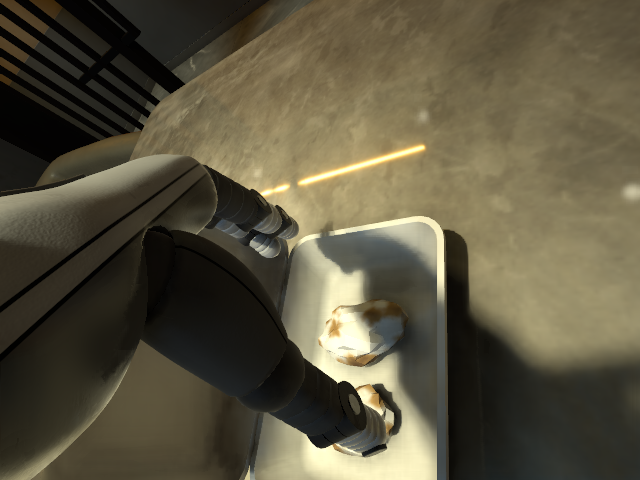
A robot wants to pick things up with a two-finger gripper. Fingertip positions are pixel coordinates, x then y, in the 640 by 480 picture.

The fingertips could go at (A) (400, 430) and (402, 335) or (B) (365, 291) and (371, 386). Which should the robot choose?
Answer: B

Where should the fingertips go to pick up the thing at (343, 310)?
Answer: [[363, 293], [370, 385]]

